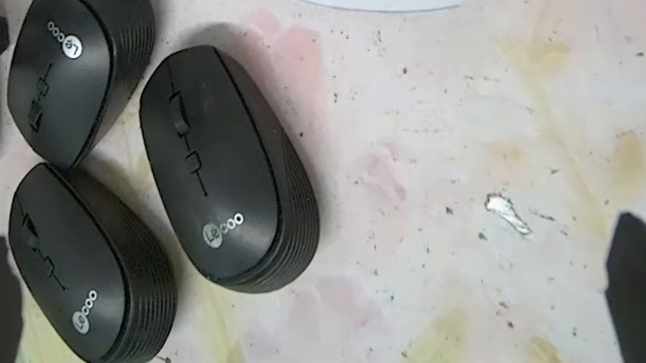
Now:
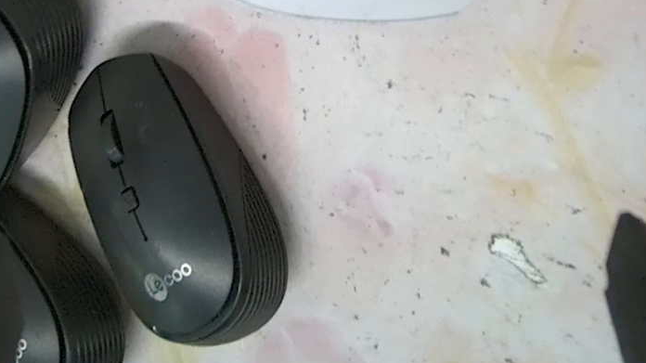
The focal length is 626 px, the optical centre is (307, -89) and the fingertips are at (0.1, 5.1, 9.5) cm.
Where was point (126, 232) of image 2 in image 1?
[189, 190]
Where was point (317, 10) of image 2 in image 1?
[350, 3]
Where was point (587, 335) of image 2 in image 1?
[565, 278]
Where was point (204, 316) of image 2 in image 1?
[250, 262]
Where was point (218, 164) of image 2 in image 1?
[266, 134]
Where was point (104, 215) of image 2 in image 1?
[169, 178]
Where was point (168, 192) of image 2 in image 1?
[226, 153]
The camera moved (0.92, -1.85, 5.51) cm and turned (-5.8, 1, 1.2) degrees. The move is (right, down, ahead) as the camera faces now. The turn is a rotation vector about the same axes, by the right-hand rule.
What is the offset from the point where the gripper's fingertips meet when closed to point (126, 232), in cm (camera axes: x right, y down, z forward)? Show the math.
Same point in image 1: (189, 190)
Lens distortion: small
Without the rotation = (189, 190) rotated by (5.8, -1, -1.2) degrees = (187, 120)
Disparity in y = 120 - 232 = -112 px
Pixels from centre = 120 - (-89) = 209 px
Depth = (focal length × move down - pixels from centre × move ahead) / disparity = (626 × (-1.85) - 209 × 5.51) / (-112) = (-1158.1 - 1151.59) / (-112) = -2309.69 / (-112) = 20.6 cm
Right of the camera ≈ -6.0 cm
Down from the camera ≈ 9.9 cm
Offset = (right, down, depth) - fingertips = (-6.0, 9.9, 20.6) - (0.1, 5.1, 9.5) = (-6.1, 4.8, 11.1) cm
Between the fingers? no
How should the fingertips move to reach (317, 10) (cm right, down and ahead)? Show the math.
Same point in image 1: (350, 3)
Lens distortion: small
Without the rotation = (350, 3) rotated by (5.8, -1, -1.2) degrees = (340, -62)
Disparity in y = -62 - 10 = -72 px
Pixels from centre = -62 - (-89) = 27 px
Depth = (focal length × move down - pixels from centre × move ahead) / disparity = (626 × (-1.85) - 27 × 5.51) / (-72) = (-1158.1 - 148.77) / (-72) = -1306.87 / (-72) = 18.2 cm
Right of the camera ≈ 0.3 cm
Down from the camera ≈ 2.7 cm
Offset = (right, down, depth) - fingertips = (0.3, 2.7, 18.2) - (0.1, 5.1, 9.5) = (0.2, -2.4, 8.7) cm
Between the fingers? no
